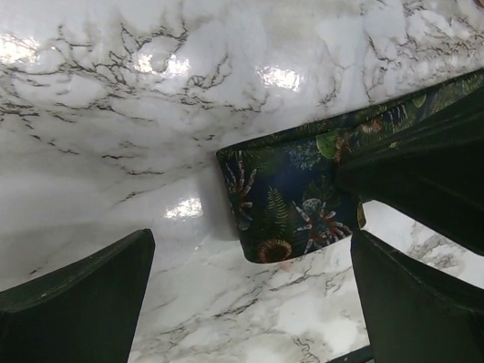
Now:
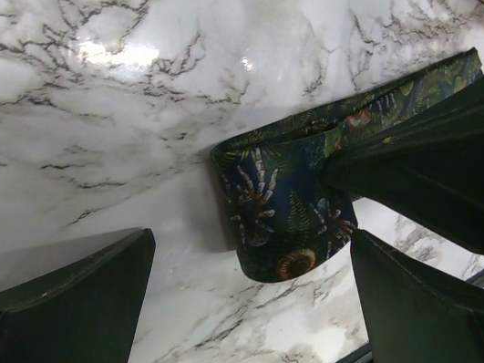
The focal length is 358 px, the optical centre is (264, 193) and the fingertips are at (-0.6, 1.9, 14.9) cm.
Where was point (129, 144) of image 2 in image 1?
[168, 142]
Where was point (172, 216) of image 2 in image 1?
[198, 202]
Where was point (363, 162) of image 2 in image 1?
[370, 166]
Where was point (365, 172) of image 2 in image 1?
[372, 176]
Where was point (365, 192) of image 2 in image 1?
[374, 195]
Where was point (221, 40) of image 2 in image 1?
[245, 60]
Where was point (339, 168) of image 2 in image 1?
[348, 171]
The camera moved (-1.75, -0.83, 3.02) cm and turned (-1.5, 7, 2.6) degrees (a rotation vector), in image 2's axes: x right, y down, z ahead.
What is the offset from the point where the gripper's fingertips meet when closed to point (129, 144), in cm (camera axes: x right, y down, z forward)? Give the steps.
In image 1: (168, 142)
Lens distortion: small
Without the rotation = (168, 142) rotated by (1.5, -7, -2.6) degrees = (116, 136)
Shift in x = 116 - 129 = -13 px
Pixels from centre = 116 - 264 = -148 px
Depth = (focal length * move right - pixels from centre * move ahead) / shift = (358 * (-1.75) - (-148) * 3.02) / (-13) = (-626.5 - (-446.96)) / (-13) = -179.54 / (-13) = 13.8 cm
Right of the camera = (x - centre x) * depth / focal length = (129 - 264) * 13.8 / 358 = -5.2 cm
Down from the camera = (y - centre y) * depth / focal length = (144 - 193) * 13.8 / 358 = -1.9 cm
Offset = (right, down, depth) - fingertips = (-5.2, -1.9, 13.8) - (-0.6, 1.9, 14.9) = (-4.6, -3.8, -1.1) cm
Would the fingertips close on that exact spot? no
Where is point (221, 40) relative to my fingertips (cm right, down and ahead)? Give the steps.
In image 1: (245, 60)
Lens distortion: small
Without the rotation = (245, 60) rotated by (1.5, -7, -2.6) degrees = (194, 49)
Shift in x = 194 - 221 = -27 px
Pixels from centre = 194 - 264 = -70 px
Depth = (focal length * move right - pixels from centre * move ahead) / shift = (358 * (-1.75) - (-70) * 3.02) / (-27) = (-626.5 - (-211.4)) / (-27) = -415.1 / (-27) = 15.4 cm
Right of the camera = (x - centre x) * depth / focal length = (221 - 264) * 15.4 / 358 = -1.8 cm
Down from the camera = (y - centre y) * depth / focal length = (40 - 193) * 15.4 / 358 = -6.6 cm
Offset = (right, down, depth) - fingertips = (-1.8, -6.6, 15.4) - (-0.6, 1.9, 14.9) = (-1.2, -8.5, 0.5) cm
Would the fingertips close on that exact spot? no
